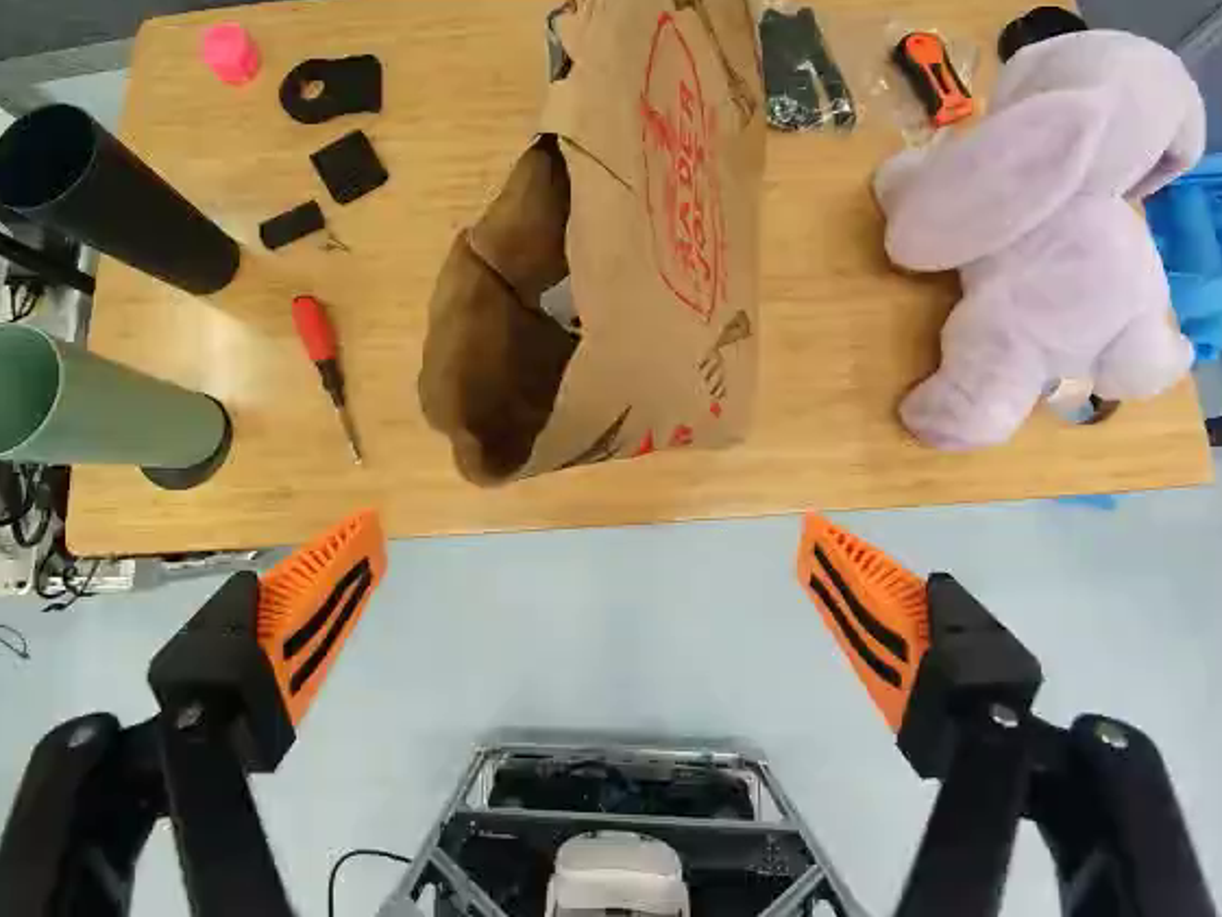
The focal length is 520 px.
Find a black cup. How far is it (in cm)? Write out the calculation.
Pixel: (116, 199)
Edge pixels: (96, 248), (140, 160)
Size in the image = sqrt((140 - 96)^2 + (248 - 160)^2) = 98 px
True size: about 7.7 cm
Depth = focal length * true size / size in the image = 520 * 7.7 / 98 = 40.9 cm
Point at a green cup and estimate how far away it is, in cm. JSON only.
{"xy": [81, 404], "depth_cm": 34.0}
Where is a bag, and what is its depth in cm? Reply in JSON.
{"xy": [678, 231], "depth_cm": 31.5}
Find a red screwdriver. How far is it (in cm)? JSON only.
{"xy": [316, 340], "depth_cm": 48.1}
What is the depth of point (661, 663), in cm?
108.2
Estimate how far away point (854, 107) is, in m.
0.53
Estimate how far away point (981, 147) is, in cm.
36.5
